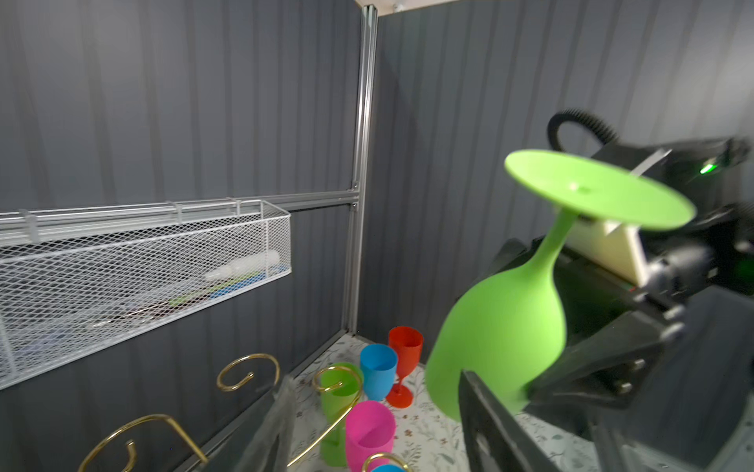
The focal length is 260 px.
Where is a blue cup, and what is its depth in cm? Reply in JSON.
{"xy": [378, 354], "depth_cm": 60.9}
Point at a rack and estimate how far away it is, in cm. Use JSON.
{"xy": [106, 272], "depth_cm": 28.4}
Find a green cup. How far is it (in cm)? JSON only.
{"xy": [336, 399], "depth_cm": 47.7}
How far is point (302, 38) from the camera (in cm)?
57.8
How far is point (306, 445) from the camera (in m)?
0.56
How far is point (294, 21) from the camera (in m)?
0.55
